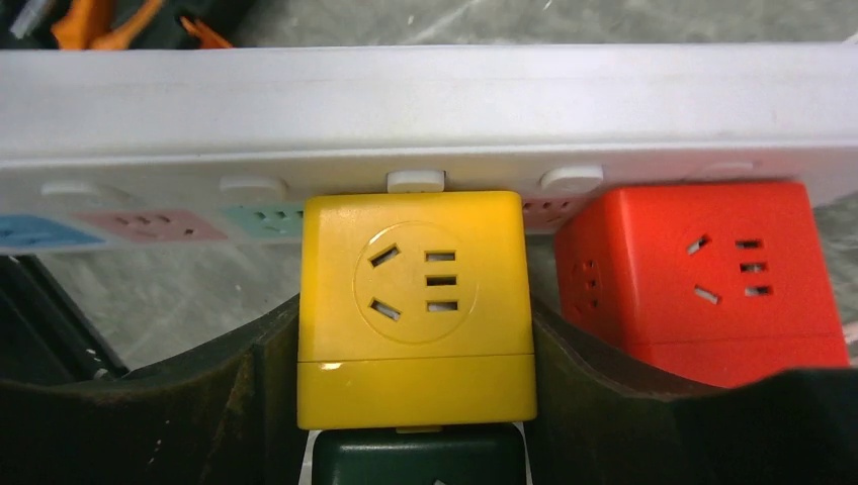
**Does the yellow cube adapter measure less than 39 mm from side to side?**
Nope

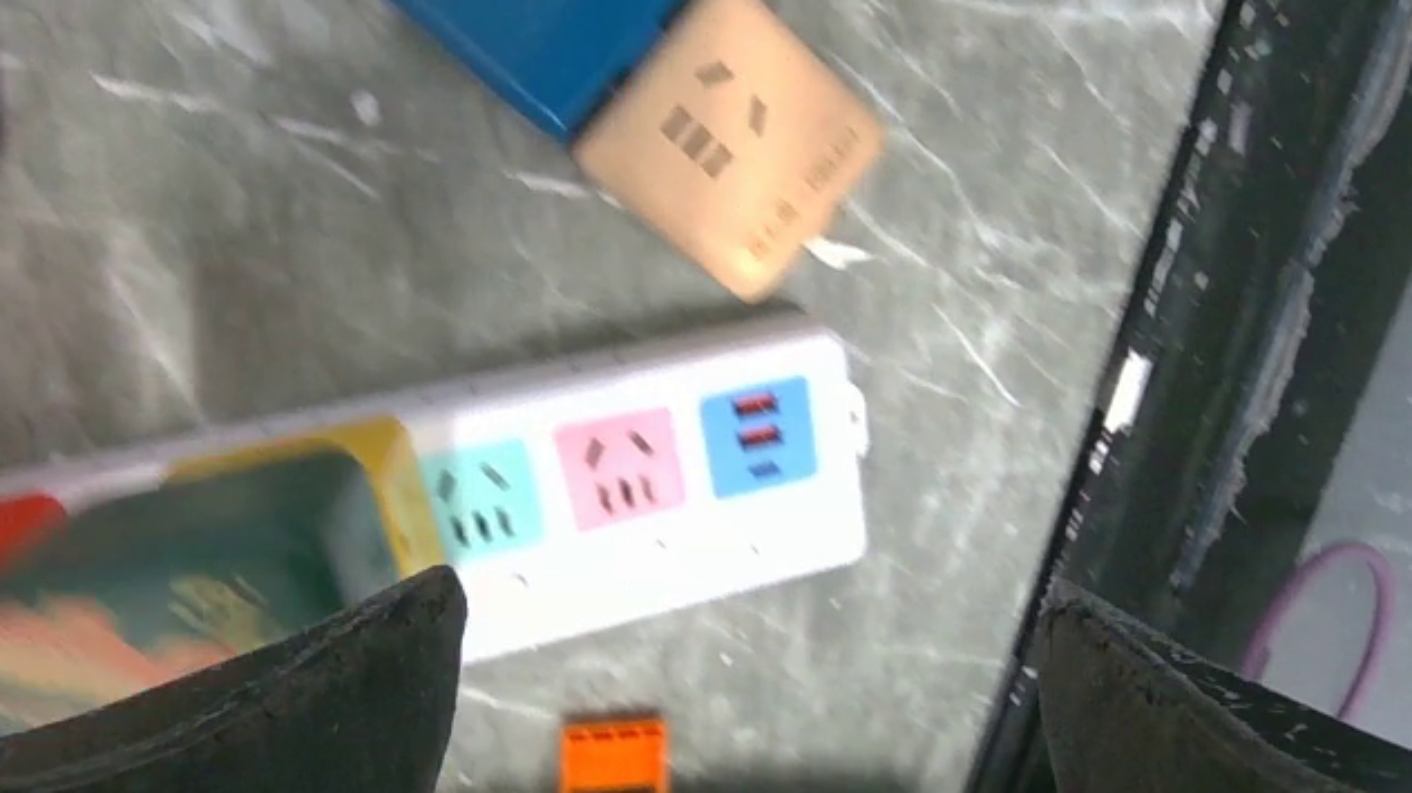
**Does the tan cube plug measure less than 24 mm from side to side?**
Nope

